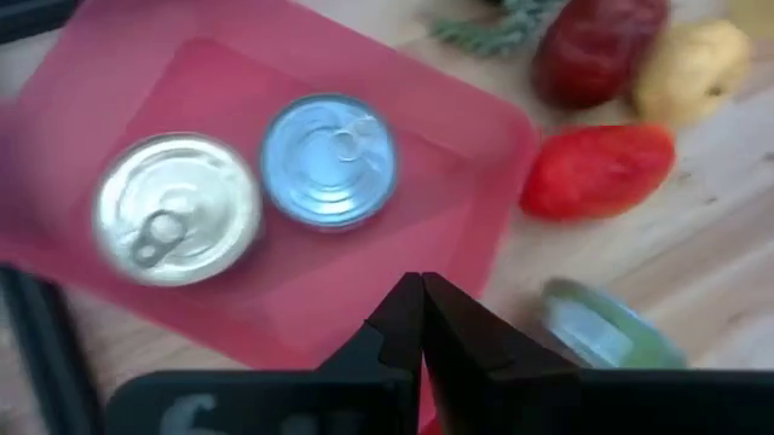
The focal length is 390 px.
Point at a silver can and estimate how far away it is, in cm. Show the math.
Location: (175, 209)
Edge pixels: (100, 247), (250, 173)
Span in the image = sqrt((250 - 100)^2 + (247 - 173)^2) = 167 px
Physical span ≈ 8.5 cm
Distance = focal length * physical span / span in the image = 390 * 8.5 / 167 = 19.9 cm
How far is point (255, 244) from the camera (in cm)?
25.7
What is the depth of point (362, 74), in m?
0.26
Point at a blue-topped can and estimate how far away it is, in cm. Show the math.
Location: (329, 160)
Edge pixels: (260, 161), (396, 161)
Span in the image = 396 - 260 = 136 px
Physical span ≈ 8.2 cm
Distance = focal length * physical span / span in the image = 390 * 8.2 / 136 = 23.5 cm
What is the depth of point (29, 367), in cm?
21.4
